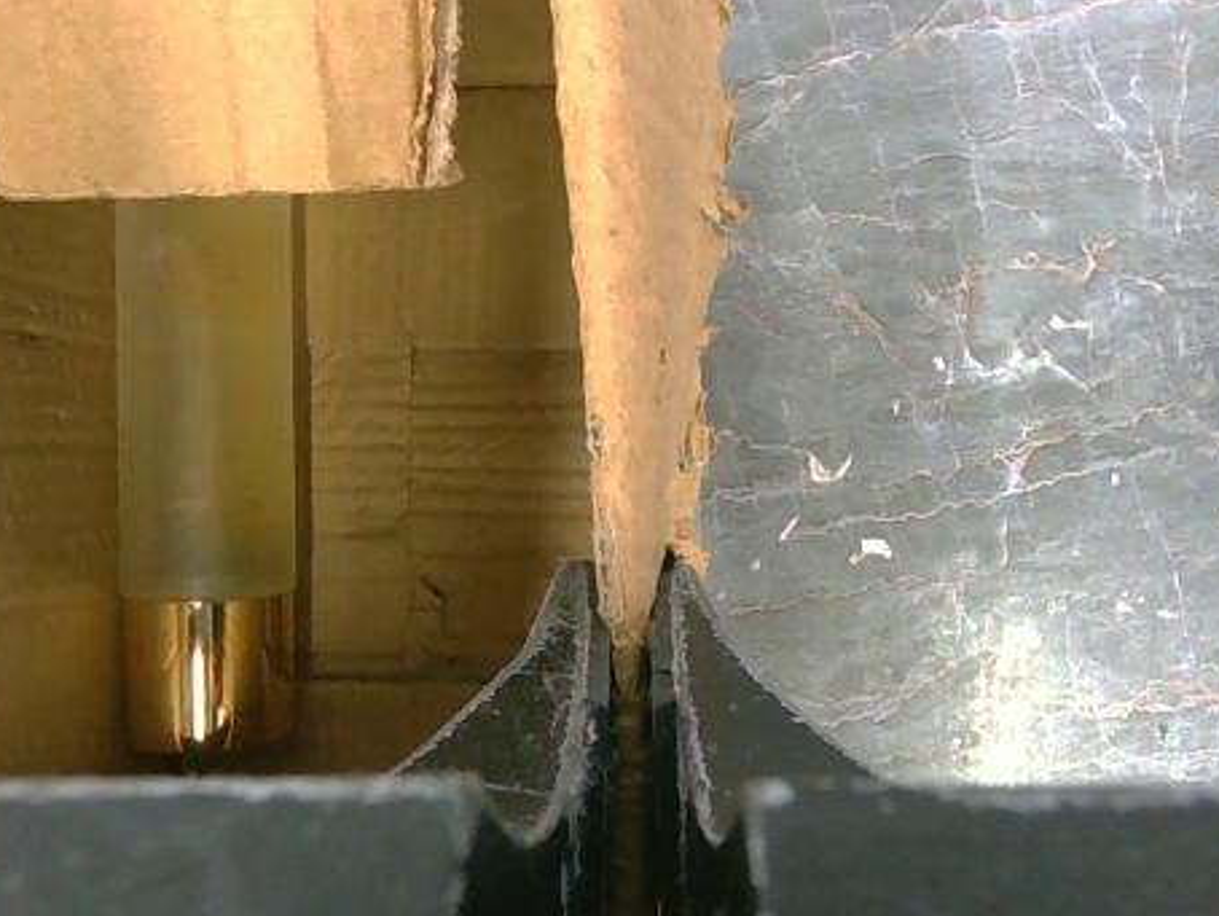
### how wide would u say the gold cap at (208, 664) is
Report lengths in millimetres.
About 40 millimetres

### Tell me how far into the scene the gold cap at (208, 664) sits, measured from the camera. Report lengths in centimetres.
About 27.3 centimetres

